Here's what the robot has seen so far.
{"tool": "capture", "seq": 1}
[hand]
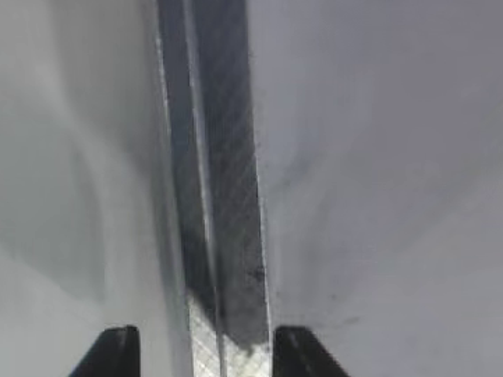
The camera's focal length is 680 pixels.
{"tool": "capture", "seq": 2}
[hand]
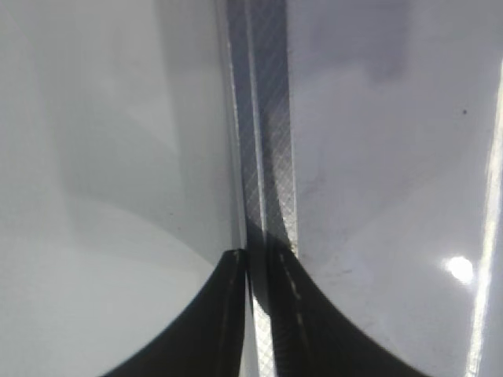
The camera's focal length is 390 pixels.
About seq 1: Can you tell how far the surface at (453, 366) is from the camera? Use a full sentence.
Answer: The distance between the camera and the surface at (453, 366) comes out to 6.4 in.
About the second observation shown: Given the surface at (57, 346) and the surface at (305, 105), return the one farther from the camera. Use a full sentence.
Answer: For the surface at (57, 346) versus the surface at (305, 105), the deeper object is the surface at (57, 346).
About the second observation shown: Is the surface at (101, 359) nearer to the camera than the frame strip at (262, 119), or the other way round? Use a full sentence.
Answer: In the comparison between the frame strip at (262, 119) and the surface at (101, 359), the closer to the camera is the frame strip at (262, 119).
